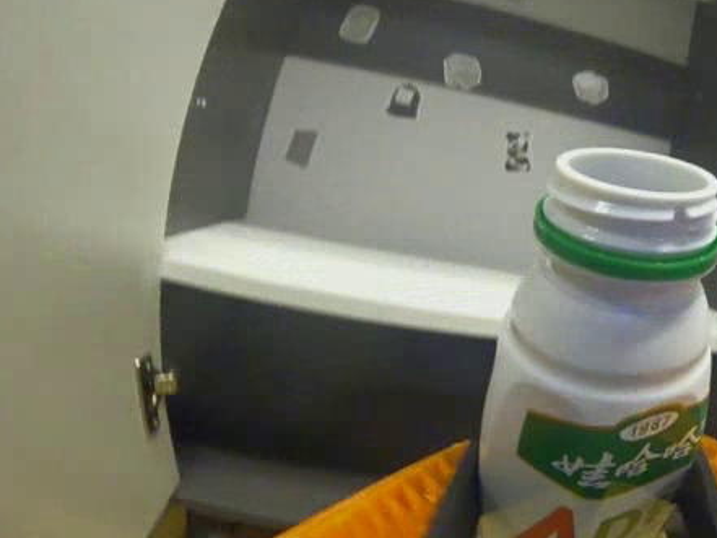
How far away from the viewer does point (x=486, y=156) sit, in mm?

576 millimetres

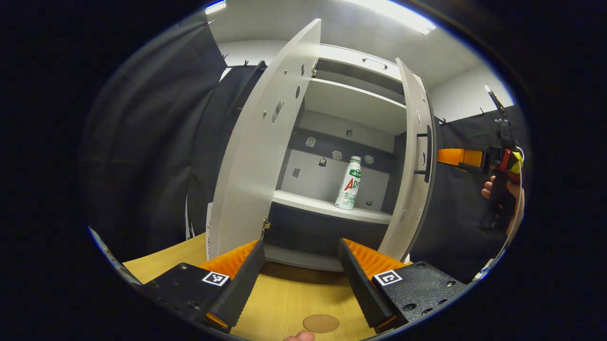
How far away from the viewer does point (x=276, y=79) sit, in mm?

176 millimetres

